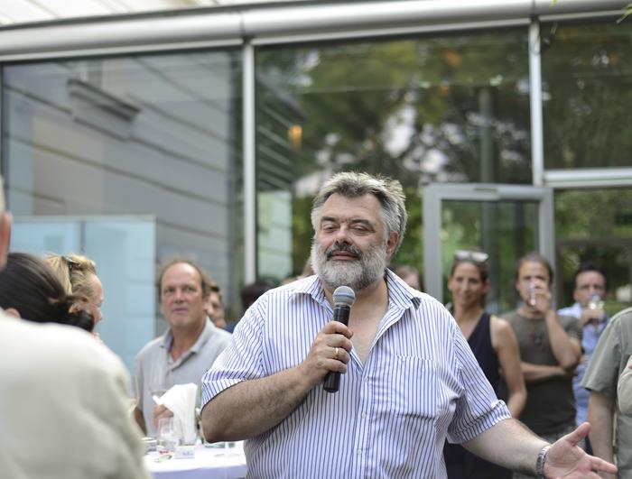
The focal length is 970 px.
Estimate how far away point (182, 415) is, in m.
4.930
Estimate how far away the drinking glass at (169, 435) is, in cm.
489.8
